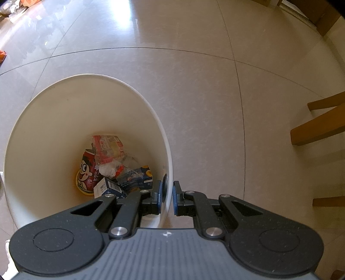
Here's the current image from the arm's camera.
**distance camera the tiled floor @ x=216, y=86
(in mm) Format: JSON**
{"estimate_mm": 392}

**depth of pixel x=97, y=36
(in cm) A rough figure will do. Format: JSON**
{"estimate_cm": 38}

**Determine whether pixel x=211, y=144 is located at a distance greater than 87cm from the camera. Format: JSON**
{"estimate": false}

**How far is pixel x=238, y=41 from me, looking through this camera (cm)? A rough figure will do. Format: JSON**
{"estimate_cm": 41}

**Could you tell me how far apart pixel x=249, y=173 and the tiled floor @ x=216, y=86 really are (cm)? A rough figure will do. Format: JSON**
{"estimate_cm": 26}

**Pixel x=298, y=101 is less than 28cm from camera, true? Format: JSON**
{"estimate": false}

